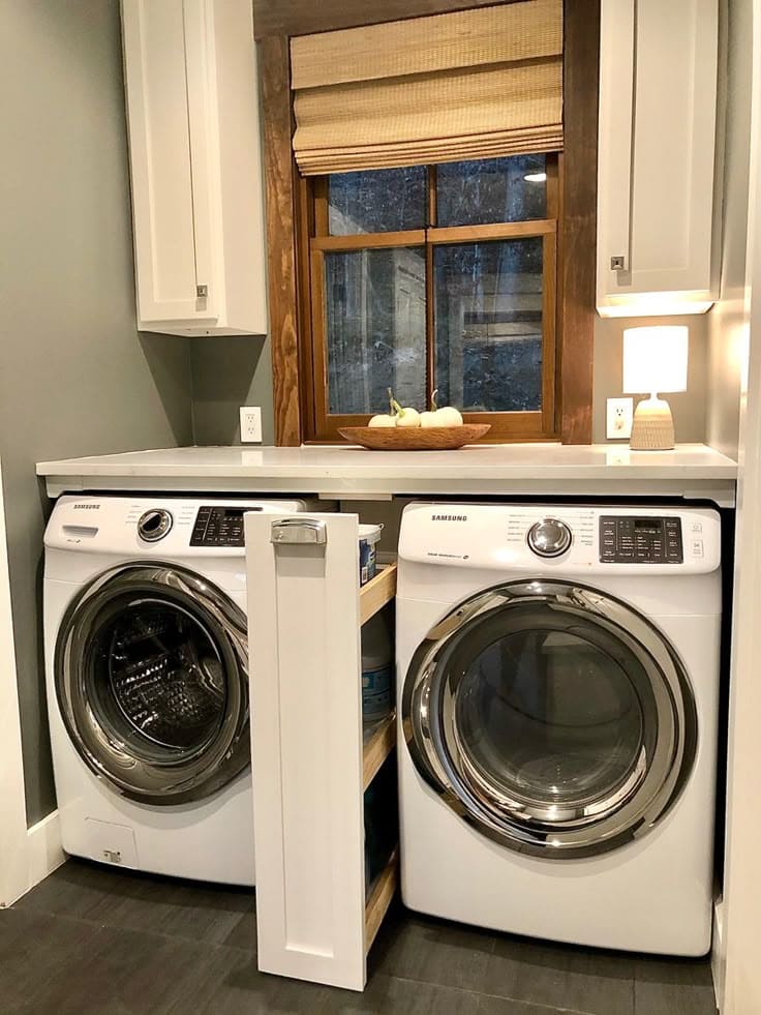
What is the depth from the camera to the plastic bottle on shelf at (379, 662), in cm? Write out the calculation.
Opposite edges: (378, 613), (378, 723)
Actual span parallel to the image plane ≈ 26.1 cm
Span in the image = 723 − 613 = 110 px
Focal length ≈ 790 px
Distance = focal length × actual span / span in the image = 790 × 26.1 / 110 = 187.4 cm
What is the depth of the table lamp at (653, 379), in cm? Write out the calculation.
Opposite edges: (655, 326), (655, 450)
Actual span parallel to the image plane ≈ 31.6 cm
Span in the image = 450 − 326 = 124 px
Distance = focal length × actual span / span in the image = 790 × 31.6 / 124 = 201.3 cm
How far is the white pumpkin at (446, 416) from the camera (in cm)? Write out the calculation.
Opposite edges: (429, 418), (462, 416)
Actual span parallel to the image plane ≈ 9.4 cm
Span in the image = √((462 − 429)² + (418 − 416)²) = 33 px
Distance = focal length × actual span / span in the image = 790 × 9.4 / 33 = 225.0 cm
